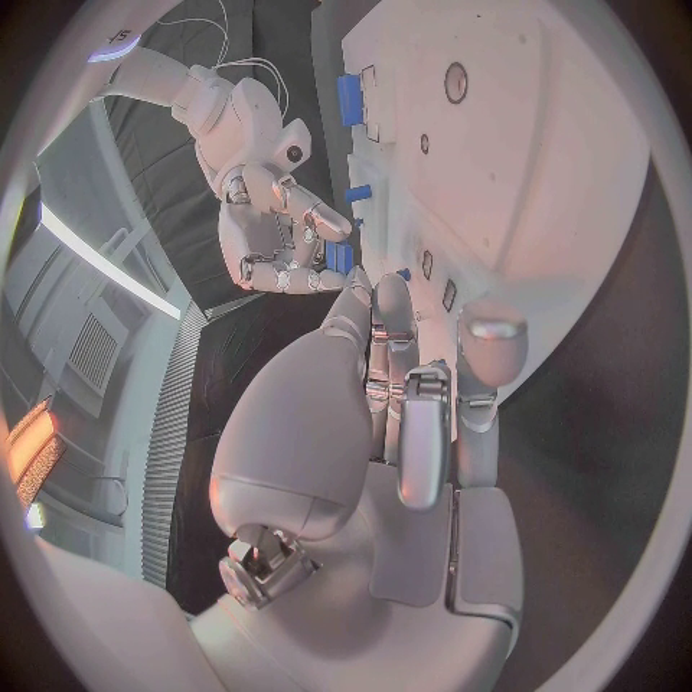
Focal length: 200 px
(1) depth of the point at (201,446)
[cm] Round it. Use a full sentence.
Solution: The point at (201,446) is at a depth of 85 cm.
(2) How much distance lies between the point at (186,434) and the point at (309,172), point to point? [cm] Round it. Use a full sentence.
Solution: distance from the point at (186,434) to the point at (309,172) is roughly 135 cm
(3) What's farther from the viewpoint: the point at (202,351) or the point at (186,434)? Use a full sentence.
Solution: Comparing how far the point at (202,351) and the point at (186,434) are from the camera, the farther is the point at (202,351).
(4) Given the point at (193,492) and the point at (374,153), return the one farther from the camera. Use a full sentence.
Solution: Depth comparison of the point at (193,492) and the point at (374,153): the farther is the point at (193,492).
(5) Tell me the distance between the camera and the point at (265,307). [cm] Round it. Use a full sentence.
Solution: From the lens, the point at (265,307) is about 117 cm away.
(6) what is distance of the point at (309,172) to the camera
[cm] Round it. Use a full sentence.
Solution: From the lens, the point at (309,172) is about 77 cm away.
